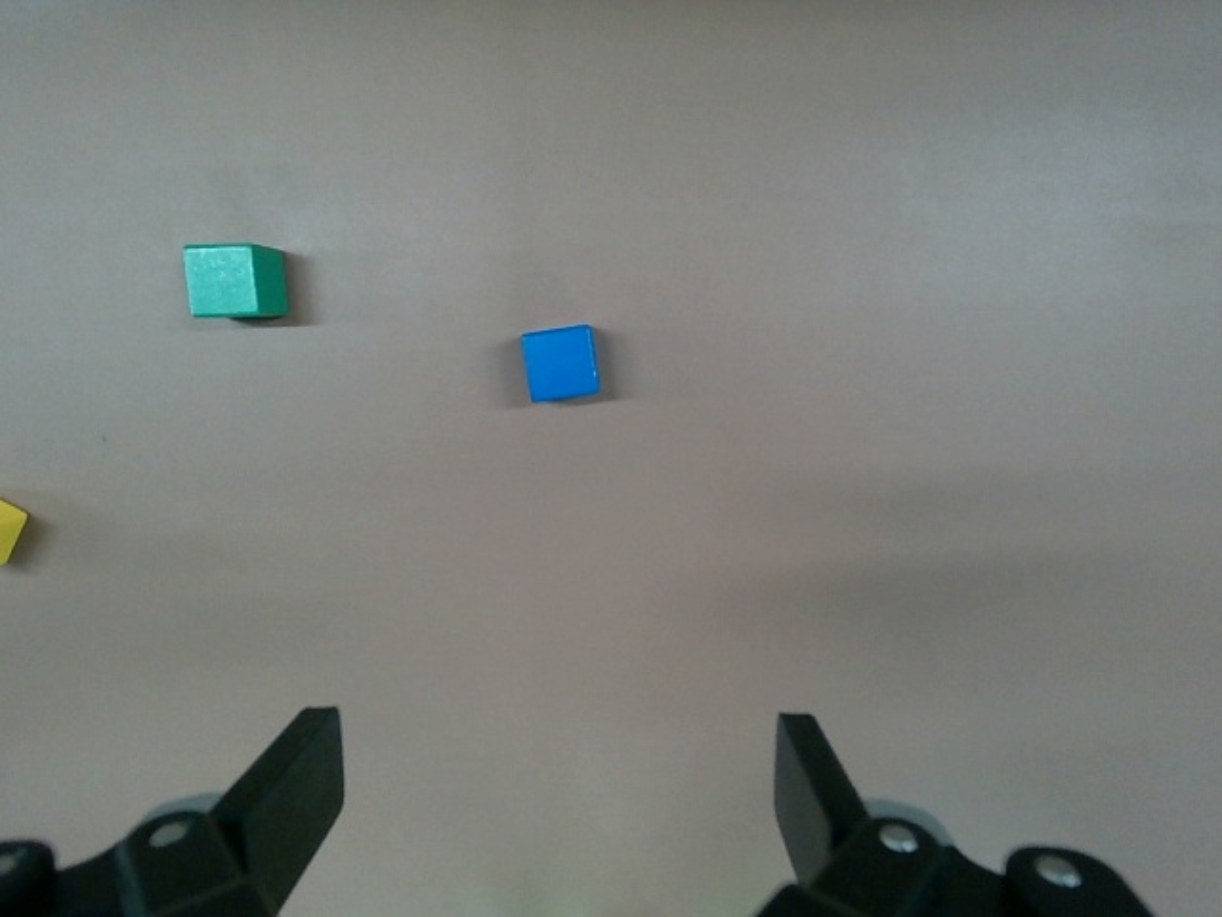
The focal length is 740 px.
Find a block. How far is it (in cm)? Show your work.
Location: (235, 281)
Edges: (235, 245), (235, 318)
Size in pixels = 318 - 245 = 73 px
Real size ≈ 5.0 cm
Depth = focal length * real size / size in pixels = 740 * 5.0 / 73 = 50.7 cm
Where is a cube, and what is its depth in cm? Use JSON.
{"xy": [10, 516], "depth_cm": 57.6}
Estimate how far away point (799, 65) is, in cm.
54.0
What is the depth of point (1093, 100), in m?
0.546
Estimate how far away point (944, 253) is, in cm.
56.5
